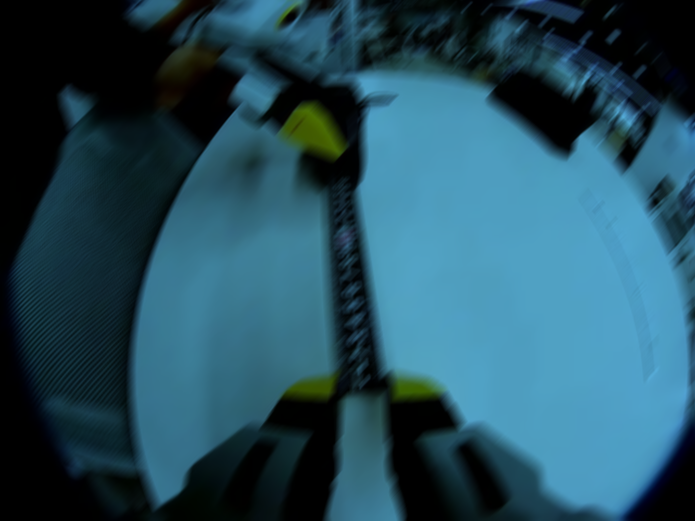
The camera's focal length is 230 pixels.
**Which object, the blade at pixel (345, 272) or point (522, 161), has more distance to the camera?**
Point (522, 161)

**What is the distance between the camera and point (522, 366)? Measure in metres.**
0.119 m

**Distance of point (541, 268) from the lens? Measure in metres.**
0.154 m

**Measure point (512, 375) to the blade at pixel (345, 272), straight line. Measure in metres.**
0.134 m

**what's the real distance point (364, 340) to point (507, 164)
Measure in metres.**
0.273 m

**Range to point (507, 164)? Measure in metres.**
0.225 m

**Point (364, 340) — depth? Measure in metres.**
0.123 m

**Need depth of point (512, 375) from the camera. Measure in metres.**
0.117 m

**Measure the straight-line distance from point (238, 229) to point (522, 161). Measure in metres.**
0.357 m

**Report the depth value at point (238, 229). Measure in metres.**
0.184 m

